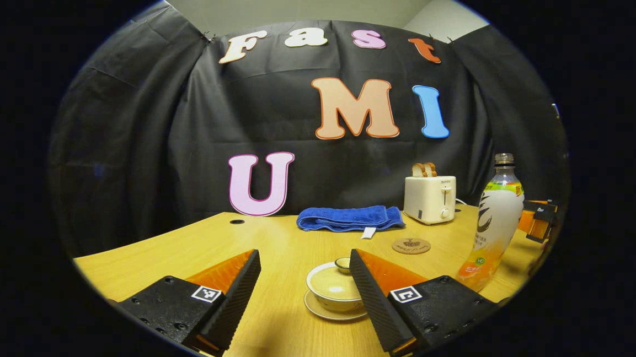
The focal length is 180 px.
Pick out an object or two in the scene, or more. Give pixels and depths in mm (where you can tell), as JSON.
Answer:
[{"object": "water bottle", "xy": [491, 223]}, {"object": "white toaster", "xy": [431, 199], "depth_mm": 468}, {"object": "cream teacup", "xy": [332, 295], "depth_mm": 130}, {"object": "round brown coaster", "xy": [410, 244], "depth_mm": 346}, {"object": "folded blue towel", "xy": [348, 218], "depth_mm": 545}, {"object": "wooden table", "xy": [279, 243], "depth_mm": 408}]

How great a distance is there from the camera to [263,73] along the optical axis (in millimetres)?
719

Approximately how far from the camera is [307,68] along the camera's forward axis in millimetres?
697

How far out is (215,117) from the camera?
0.760 m

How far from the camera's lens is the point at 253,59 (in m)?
0.724

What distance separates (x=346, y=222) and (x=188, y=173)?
2.438 feet

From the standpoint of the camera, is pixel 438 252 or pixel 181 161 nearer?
pixel 438 252

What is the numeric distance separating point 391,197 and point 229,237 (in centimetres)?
65.2

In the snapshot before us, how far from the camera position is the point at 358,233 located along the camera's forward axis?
1.562ft

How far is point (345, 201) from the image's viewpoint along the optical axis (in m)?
0.751

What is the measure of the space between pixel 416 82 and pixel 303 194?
34.04 inches

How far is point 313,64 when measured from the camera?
0.694 m

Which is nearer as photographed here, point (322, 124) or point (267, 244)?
point (267, 244)

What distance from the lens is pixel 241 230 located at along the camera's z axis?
489 millimetres

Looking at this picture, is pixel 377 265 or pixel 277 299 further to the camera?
pixel 277 299

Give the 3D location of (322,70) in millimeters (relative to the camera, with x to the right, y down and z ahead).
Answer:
(29, -576, 691)

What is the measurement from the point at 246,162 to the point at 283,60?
63.0cm

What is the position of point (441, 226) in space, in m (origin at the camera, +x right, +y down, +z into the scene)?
(0.398, 0.175, 0.450)
